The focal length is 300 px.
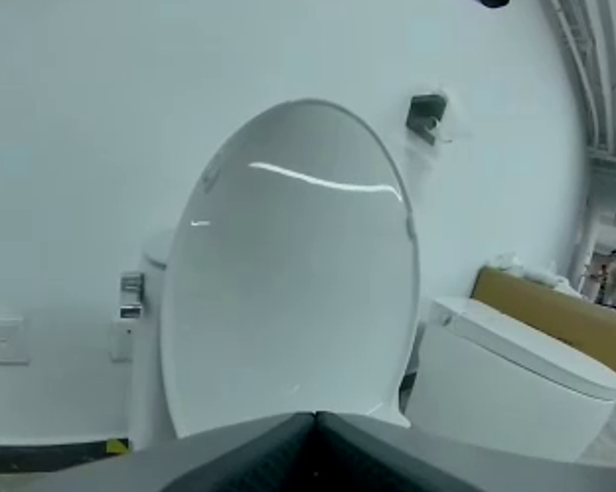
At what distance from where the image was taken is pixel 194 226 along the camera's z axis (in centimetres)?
28.1

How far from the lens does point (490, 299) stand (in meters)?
1.343

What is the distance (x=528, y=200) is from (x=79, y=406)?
231.6 cm

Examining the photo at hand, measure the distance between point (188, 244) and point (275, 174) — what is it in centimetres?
12.2

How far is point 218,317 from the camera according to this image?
302mm

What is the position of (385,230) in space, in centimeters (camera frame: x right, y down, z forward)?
(11.4, -2.4, 42.9)

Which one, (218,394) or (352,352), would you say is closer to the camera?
(218,394)

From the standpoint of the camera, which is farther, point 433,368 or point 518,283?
point 518,283

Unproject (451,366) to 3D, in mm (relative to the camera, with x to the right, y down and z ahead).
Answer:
(500, 417, 926)

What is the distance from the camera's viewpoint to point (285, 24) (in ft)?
2.002

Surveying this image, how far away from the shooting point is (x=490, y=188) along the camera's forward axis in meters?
1.312

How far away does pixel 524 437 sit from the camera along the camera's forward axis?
0.692 meters

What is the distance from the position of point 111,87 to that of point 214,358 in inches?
20.03

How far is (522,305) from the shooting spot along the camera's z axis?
1.218m

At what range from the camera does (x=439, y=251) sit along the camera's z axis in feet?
3.774

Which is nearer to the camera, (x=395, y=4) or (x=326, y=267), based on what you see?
(x=326, y=267)

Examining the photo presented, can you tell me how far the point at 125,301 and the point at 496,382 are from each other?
3.322 ft

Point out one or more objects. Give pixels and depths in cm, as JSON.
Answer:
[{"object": "raised lid", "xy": [289, 279], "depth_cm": 34.8}]
